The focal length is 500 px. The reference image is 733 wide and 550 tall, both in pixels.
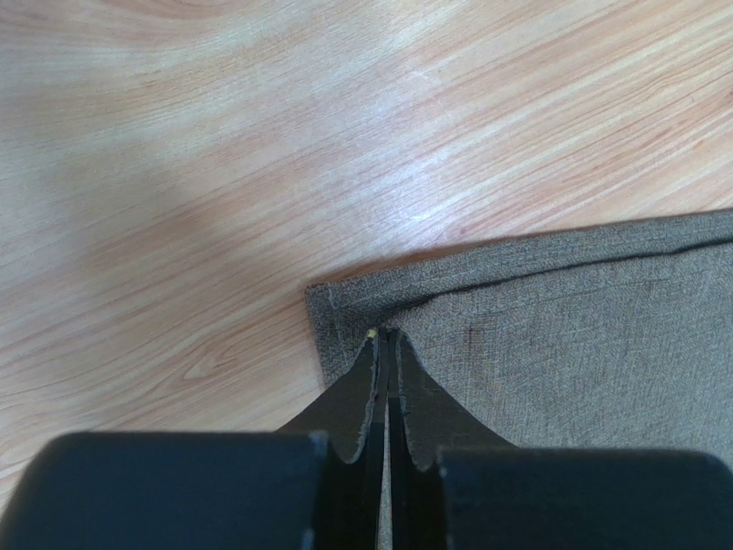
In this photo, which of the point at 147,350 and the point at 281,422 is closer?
the point at 147,350

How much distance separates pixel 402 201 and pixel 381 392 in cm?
6.6

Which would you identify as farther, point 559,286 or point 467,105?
point 559,286

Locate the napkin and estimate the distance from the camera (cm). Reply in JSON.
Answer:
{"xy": [641, 332], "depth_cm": 19.7}

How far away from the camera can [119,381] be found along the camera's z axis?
0.137m

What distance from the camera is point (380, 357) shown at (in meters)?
0.118

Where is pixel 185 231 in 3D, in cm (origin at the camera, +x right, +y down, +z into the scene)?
(-4.6, -1.1, 12.9)

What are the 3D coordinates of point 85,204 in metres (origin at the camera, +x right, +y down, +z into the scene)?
(-0.066, -0.017, 0.120)

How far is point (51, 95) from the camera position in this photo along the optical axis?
11.1 cm

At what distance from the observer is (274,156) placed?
0.130m

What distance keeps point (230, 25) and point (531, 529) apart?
0.122 meters

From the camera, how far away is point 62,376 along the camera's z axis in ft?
0.433

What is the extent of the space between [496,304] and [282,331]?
73mm

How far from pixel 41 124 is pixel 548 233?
14.5cm

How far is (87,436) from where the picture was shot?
0.114ft

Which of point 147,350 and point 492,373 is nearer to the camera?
point 147,350

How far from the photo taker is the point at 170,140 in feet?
0.398

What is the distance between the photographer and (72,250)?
12.3 cm
